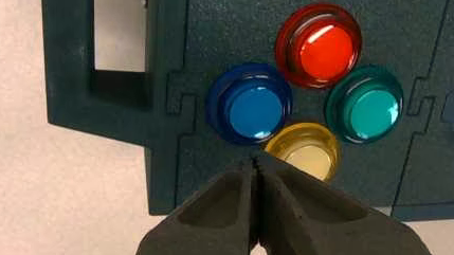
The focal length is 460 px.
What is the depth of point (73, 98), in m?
0.160
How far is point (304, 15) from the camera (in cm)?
16.3
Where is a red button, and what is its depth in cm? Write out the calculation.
Position in the image: (316, 43)
Endpoints: (276, 45), (360, 45)
Apparent size = 360 - 276 = 84 px
Actual size ≈ 3.0 cm
Depth = focal length × actual size / apparent size = 460 × 3.0 / 84 = 16.4 cm
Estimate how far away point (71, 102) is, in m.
0.160
